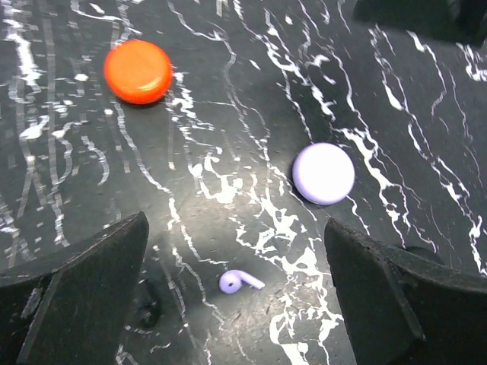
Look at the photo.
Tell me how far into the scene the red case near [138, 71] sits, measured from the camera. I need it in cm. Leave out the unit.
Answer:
22.0
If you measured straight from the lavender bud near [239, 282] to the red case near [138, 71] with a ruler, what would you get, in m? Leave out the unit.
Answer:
0.172
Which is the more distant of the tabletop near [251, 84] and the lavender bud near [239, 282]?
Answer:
tabletop
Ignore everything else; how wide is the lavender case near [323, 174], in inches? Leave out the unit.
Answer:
1.9
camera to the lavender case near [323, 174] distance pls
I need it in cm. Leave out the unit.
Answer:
22.9
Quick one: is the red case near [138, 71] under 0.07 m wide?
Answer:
Yes.
